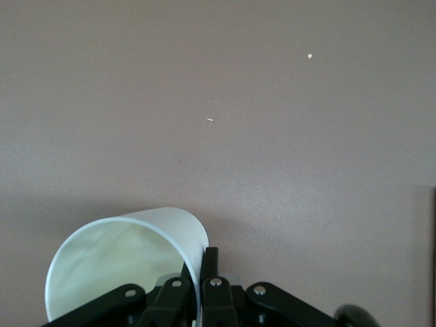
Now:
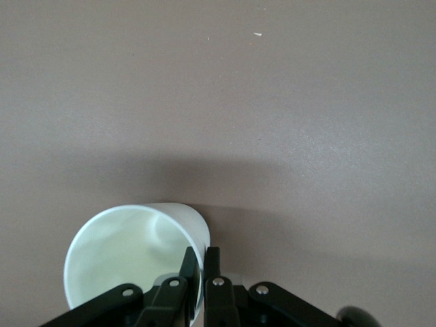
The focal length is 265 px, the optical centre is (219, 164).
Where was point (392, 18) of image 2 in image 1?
[307, 117]
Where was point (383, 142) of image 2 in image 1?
[304, 208]
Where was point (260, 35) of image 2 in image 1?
[212, 120]
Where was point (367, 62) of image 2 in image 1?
[291, 146]
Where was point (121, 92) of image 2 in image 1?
[92, 157]
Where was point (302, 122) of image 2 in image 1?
[243, 190]
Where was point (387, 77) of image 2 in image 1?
[306, 158]
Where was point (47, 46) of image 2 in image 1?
[28, 113]
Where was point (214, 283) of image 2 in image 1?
on the gripper
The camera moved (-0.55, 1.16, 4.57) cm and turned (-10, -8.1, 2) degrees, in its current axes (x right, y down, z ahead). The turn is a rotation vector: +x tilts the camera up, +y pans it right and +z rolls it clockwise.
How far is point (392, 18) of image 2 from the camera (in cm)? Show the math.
Match in image 1: (307, 117)
Lens distortion: small
Corrected for the turn = (307, 117) rotated by (10, 8.1, -2) degrees = (354, 58)
Disparity in y = 58 - 18 = 40 px
Pixels from centre = 58 - 164 = -106 px
Depth = (focal length × move down - pixels from centre × move ahead) / disparity = (265 × 1.16 - (-106) × 4.57) / 40 = (307.4 - (-484.42)) / 40 = 791.82 / 40 = 19.8 cm
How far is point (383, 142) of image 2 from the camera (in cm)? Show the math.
Match in image 1: (304, 208)
Lens distortion: small
Corrected for the turn = (304, 208) rotated by (10, 8.1, -2) degrees = (347, 159)
Disparity in x = 347 - 383 = -36 px
Pixels from centre = 347 - 219 = 128 px
Depth = (focal length × move right - pixels from centre × move ahead) / disparity = (265 × (-0.55) - 128 × 4.57) / (-36) = (-145.75 - 584.96) / (-36) = -730.71 / (-36) = 20.3 cm
